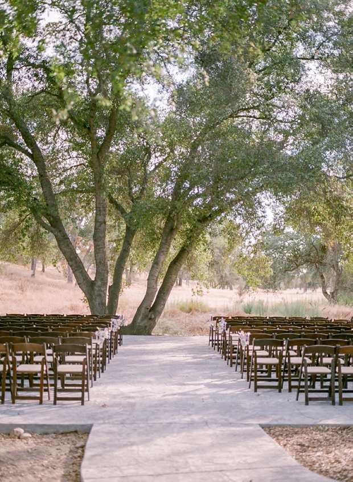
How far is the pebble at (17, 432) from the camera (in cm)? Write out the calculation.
Opposite edges: (9, 433), (24, 433)
Real size ≈ 16.2 cm
Size in the image = 24 - 9 = 15 px
Focal length ≈ 540 px
Distance from the camera = focal length × real size / size in the image = 540 × 16.2 / 15 = 583.2 cm
